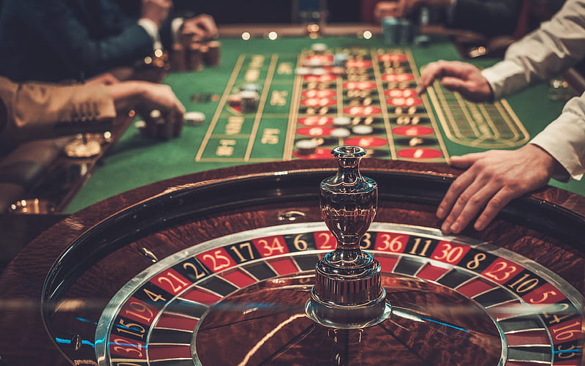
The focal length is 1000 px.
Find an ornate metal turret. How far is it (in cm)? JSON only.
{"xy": [348, 261], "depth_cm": 116.6}
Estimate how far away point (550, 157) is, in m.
1.378
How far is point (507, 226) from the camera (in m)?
1.324
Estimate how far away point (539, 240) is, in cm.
129.2
